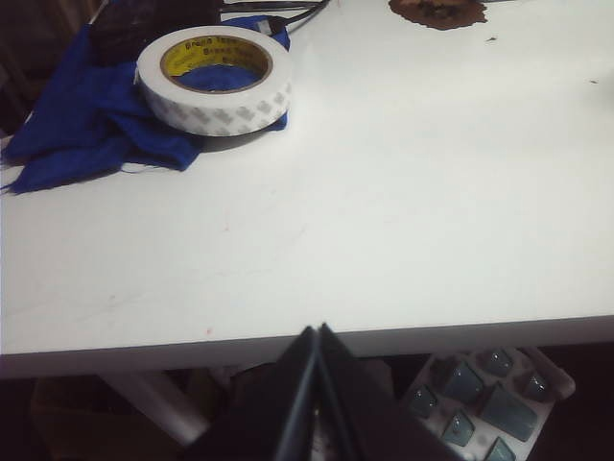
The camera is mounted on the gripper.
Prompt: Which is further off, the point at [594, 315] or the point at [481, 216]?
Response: point at [481, 216]

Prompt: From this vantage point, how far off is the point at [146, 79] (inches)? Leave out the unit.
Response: 12.4

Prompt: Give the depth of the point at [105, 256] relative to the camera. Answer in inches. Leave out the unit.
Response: 11.3

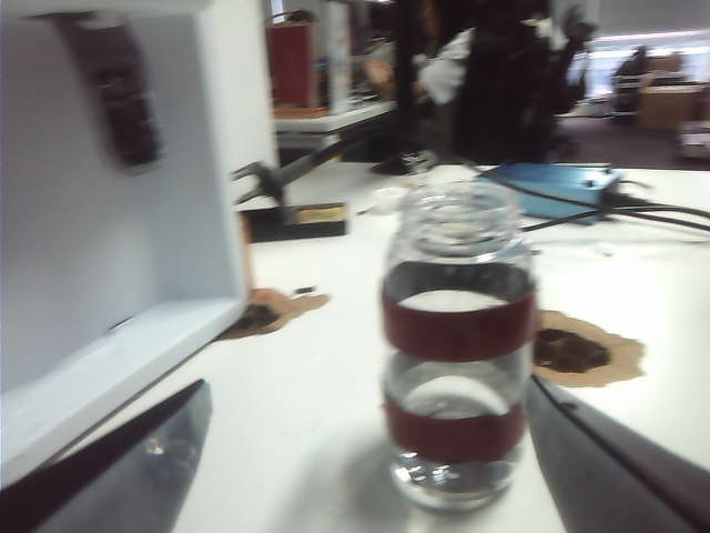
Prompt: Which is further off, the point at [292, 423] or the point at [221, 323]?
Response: point at [221, 323]

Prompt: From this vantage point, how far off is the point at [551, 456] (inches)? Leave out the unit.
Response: 3.9

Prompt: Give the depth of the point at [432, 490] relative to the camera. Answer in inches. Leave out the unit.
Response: 8.7

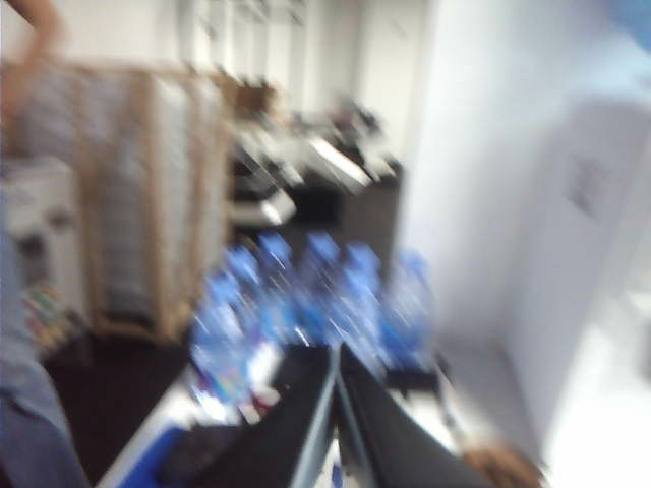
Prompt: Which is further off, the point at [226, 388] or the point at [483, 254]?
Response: point at [483, 254]

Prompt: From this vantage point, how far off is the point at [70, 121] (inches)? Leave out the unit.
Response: 70.3

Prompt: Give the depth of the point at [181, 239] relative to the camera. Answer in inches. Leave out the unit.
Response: 79.3

